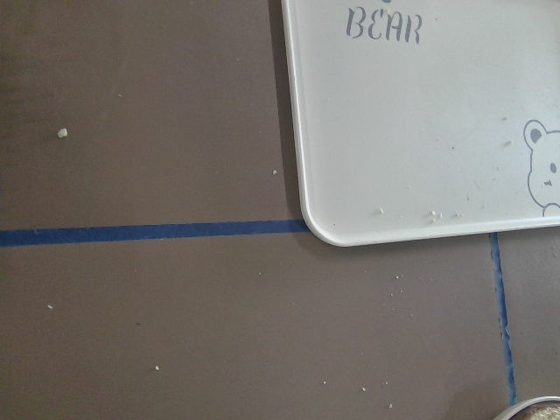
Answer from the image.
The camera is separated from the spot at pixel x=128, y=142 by 27.7 cm.
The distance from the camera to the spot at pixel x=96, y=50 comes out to 27.8 cm.
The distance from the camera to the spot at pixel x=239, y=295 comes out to 29.0 cm.
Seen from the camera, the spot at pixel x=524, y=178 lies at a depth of 40.1 cm.
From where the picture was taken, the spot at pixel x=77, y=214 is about 26.0 cm away.
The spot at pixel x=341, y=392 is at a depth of 30.7 cm.
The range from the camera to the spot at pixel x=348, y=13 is 35.5 cm.
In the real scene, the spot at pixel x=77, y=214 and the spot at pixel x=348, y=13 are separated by 27.4 cm, point to point.
